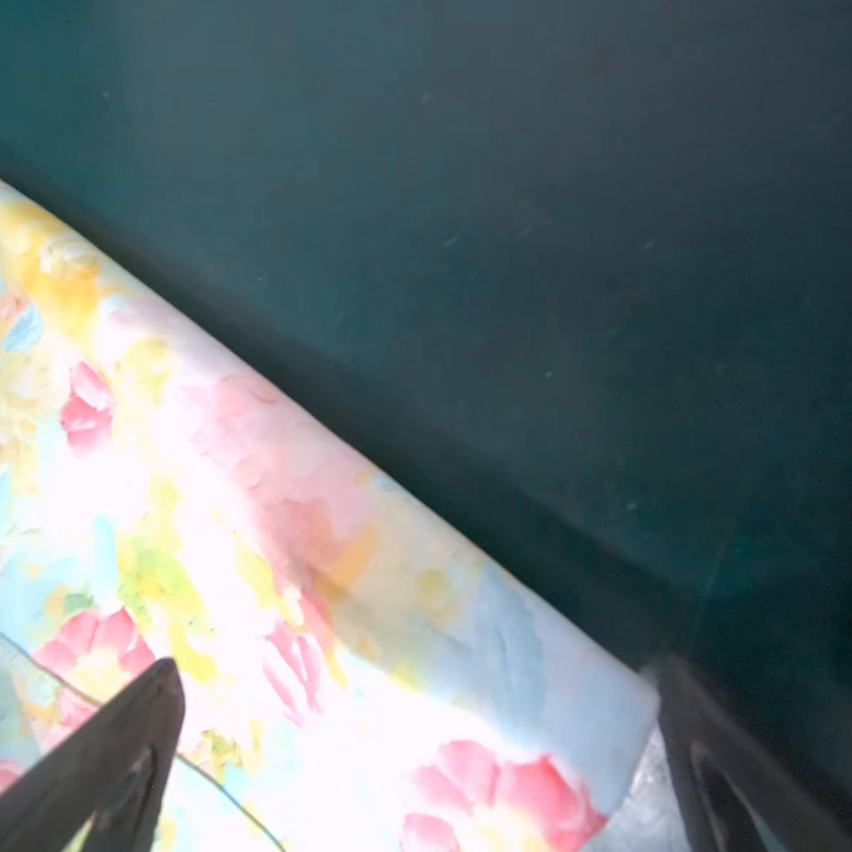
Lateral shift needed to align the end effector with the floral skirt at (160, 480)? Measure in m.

Left: 0.074 m

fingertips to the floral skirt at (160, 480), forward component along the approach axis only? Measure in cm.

5.8 cm

